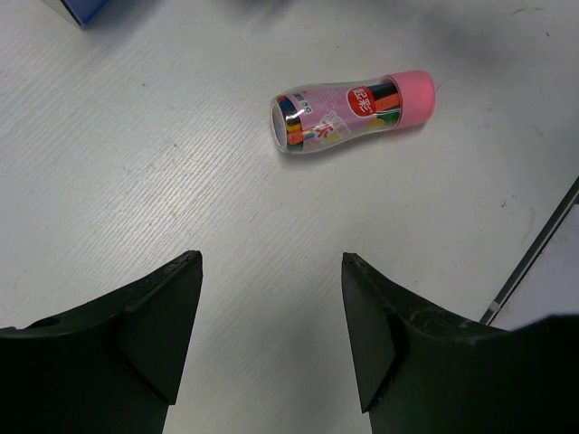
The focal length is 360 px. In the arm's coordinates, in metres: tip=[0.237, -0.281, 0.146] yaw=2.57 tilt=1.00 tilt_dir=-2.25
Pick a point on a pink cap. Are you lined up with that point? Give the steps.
Pink cap: at (414, 85)
Going straight down, the gripper lands at: (249, 260)
Error right in the image: about 0.120 m
Error up in the image: about 0.132 m
Image right, in the arm's axes = (cos(yaw), sin(yaw)) = (cos(2.57), sin(2.57)) = (-0.841, 0.541)
Image up, in the arm's axes = (-sin(yaw), cos(yaw)) = (-0.541, -0.841)
Move = error right * image right + error up * image up = 0.120 * (-0.841, 0.541) + 0.132 * (-0.541, -0.841) = (-0.172, -0.046) m
Goal = tip + move = (0.237, -0.281) + (-0.172, -0.046) = (0.065, -0.327) m
Length of the move = sqrt((-0.172)^2 + (-0.046)^2) = 0.178 m
Lined up (within 0.02 m)? 0.178 >= 0.02, so no
